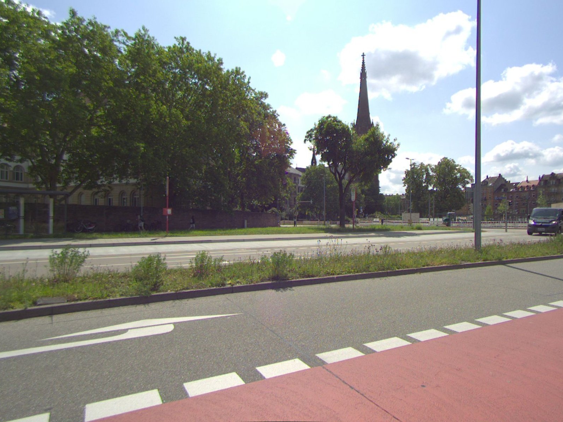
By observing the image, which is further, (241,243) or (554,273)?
(241,243)

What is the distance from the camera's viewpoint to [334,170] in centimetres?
3413

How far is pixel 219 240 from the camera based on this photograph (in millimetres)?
19764

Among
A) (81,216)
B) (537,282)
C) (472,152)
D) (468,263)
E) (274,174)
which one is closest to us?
(537,282)

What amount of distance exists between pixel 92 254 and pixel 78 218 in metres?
18.6

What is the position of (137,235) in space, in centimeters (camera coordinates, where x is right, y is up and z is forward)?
(-842, -137, 2032)

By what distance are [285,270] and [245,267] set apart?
2.92 ft

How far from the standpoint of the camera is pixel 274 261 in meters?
7.03

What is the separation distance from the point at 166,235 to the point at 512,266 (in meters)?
17.0

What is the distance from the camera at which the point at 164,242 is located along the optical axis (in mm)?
18565

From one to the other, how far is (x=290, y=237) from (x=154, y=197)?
3429cm

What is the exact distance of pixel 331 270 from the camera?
7925 mm

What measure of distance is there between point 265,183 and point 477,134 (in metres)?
32.6

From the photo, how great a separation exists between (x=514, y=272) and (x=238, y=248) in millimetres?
10345

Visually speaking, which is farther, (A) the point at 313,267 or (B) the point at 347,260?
(B) the point at 347,260

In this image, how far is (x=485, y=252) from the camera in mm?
10847

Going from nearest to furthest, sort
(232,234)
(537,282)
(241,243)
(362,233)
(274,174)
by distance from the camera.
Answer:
(537,282)
(241,243)
(232,234)
(362,233)
(274,174)

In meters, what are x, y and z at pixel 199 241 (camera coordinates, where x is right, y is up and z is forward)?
(-4.53, -1.61, 19.26)

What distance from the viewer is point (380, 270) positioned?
8.26 meters

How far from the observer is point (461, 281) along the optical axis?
7501 millimetres

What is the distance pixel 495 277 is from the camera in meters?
7.94

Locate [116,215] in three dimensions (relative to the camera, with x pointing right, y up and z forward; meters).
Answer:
(-15.06, -0.34, 31.85)

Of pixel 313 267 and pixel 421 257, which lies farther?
pixel 421 257
